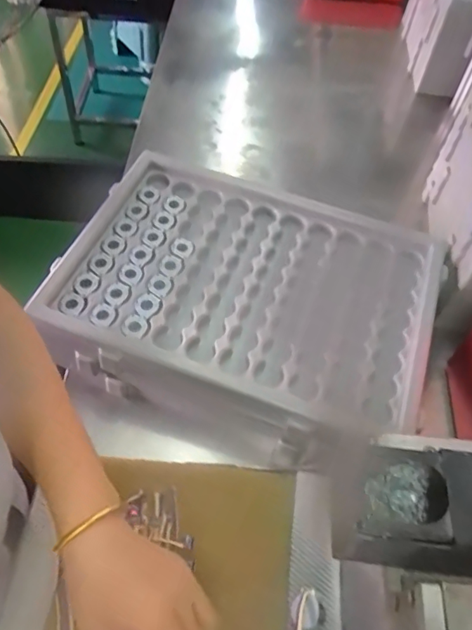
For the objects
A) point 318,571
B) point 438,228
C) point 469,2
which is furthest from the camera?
point 469,2

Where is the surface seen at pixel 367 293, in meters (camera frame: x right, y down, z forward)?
(0.145, -0.024, 0.558)

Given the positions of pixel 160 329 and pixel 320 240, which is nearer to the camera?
pixel 160 329

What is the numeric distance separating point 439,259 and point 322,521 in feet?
1.101

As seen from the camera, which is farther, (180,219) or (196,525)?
(180,219)

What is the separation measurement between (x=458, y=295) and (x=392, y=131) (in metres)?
0.577

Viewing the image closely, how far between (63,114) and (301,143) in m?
1.225

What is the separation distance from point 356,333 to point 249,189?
24.1 centimetres

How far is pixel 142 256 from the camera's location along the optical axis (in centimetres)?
57.2

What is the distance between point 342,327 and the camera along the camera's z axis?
53.3cm

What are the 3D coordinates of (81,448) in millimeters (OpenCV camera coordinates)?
(-116, 100, 374)

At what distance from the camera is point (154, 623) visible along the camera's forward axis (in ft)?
0.979

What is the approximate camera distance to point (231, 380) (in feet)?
1.558

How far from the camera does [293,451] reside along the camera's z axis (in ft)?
1.672

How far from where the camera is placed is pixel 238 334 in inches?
20.72

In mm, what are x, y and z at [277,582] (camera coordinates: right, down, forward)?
(35, 224, 416)

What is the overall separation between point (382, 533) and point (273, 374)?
240mm

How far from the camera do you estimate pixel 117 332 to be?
1.647ft

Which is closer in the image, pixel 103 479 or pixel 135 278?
pixel 103 479

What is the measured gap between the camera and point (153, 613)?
11.81 inches

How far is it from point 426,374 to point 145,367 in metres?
0.394

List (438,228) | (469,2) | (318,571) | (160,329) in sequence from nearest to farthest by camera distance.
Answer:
(318,571), (160,329), (438,228), (469,2)

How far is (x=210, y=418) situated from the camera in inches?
20.90
